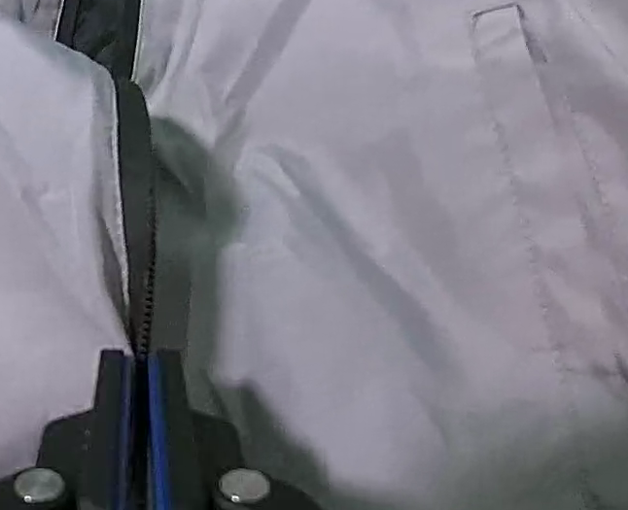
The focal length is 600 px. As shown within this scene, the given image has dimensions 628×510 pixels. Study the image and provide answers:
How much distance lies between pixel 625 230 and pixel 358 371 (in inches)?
3.16

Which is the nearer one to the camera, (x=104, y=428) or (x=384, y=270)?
(x=104, y=428)

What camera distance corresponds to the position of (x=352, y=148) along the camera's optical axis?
6.69 inches

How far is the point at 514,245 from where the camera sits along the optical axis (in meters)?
0.150

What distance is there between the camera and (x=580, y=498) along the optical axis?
0.127 m

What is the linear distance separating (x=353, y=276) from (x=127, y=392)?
0.069 meters

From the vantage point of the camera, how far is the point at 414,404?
0.140 metres

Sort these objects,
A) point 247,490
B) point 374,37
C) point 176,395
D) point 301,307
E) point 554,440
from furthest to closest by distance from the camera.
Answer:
point 374,37 > point 301,307 > point 554,440 > point 176,395 > point 247,490

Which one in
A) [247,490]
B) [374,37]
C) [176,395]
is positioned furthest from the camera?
[374,37]

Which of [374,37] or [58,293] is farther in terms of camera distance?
[374,37]

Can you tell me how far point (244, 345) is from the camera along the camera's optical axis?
15.4 cm

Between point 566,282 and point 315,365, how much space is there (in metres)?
0.068

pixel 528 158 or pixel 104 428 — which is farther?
pixel 528 158

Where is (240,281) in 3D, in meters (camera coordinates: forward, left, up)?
(0.160, 0.020, -0.007)

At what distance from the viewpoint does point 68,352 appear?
133 millimetres

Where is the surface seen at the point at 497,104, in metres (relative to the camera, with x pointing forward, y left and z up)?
(0.164, -0.055, 0.041)

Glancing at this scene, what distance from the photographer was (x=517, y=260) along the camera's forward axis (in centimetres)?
14.8

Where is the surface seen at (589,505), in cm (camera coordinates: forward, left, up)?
(12.6, -7.2, -6.0)

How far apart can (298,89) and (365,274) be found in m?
0.064

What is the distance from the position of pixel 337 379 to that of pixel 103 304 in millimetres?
60

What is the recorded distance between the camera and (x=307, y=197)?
166 millimetres

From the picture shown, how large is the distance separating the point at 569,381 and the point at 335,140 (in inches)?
3.68

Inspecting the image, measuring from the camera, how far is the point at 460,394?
0.139 m
